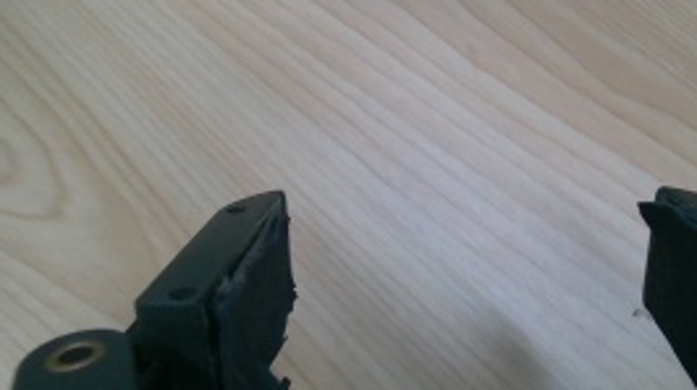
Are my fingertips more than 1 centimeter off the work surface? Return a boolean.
True
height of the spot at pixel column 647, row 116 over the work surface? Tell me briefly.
The spot at pixel column 647, row 116 is 0.0 centimeters above the work surface.
